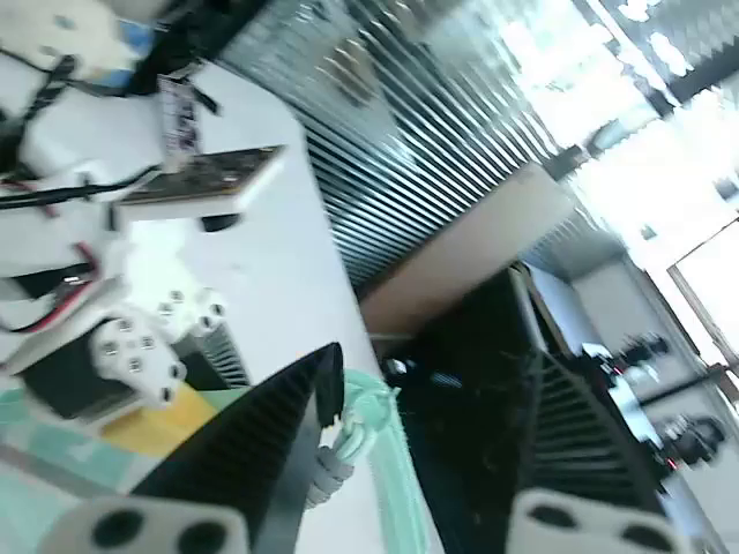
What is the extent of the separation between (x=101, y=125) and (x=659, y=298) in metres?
1.99

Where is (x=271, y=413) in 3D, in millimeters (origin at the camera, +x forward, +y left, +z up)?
(104, 22, -27)

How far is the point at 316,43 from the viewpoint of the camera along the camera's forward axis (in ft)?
2.78

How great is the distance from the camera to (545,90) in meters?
1.10

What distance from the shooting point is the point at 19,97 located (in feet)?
1.40

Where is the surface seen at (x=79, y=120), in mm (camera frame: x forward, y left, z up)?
(466, 272, 140)

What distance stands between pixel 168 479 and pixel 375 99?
3.206 ft

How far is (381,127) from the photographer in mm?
1053

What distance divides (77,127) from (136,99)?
0.333 feet

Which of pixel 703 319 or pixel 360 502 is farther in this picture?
pixel 703 319

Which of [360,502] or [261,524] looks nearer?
[261,524]

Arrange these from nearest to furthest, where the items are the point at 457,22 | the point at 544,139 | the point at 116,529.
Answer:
the point at 116,529
the point at 457,22
the point at 544,139

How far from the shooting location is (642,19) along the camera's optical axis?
1004mm

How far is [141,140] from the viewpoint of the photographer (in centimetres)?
52.1

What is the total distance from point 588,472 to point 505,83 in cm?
107.1

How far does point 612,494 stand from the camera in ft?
0.27

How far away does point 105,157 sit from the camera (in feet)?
1.55

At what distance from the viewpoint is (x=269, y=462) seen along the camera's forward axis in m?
0.09

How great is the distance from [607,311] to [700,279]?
1.099 feet

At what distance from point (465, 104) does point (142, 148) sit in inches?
28.45

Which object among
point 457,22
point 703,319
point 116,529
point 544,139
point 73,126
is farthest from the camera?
point 703,319

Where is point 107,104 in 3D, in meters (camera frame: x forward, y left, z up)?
(0.507, 0.267, 0.168)

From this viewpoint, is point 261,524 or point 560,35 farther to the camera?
point 560,35
